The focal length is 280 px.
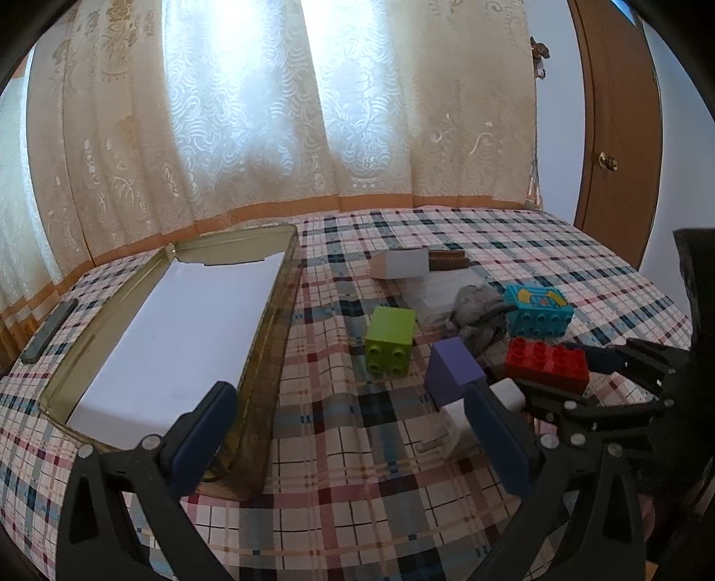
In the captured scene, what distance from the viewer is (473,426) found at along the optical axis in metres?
0.09

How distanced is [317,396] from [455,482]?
10.6 centimetres

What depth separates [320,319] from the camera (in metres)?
0.25

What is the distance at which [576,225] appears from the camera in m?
0.66

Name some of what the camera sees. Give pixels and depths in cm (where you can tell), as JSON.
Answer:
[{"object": "dark phone", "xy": [49, 331]}, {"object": "open gold tin", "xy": [264, 358], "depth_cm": 16.1}]

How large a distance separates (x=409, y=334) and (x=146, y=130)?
53.2cm

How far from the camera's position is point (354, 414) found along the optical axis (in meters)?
0.16

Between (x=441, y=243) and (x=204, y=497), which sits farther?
(x=441, y=243)

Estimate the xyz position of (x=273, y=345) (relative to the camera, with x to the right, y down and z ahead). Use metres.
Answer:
(-0.053, 0.027, 0.183)

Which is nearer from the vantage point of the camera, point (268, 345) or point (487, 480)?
point (487, 480)

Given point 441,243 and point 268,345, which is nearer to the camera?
point 268,345

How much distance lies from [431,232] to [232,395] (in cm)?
39.2

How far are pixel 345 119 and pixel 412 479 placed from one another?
0.50 m

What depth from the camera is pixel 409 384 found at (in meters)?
0.18

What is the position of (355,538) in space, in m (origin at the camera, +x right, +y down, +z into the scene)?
(0.003, 0.116, 0.099)

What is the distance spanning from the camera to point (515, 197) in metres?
0.52

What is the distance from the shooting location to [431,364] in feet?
0.54

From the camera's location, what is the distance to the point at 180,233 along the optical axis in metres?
0.45
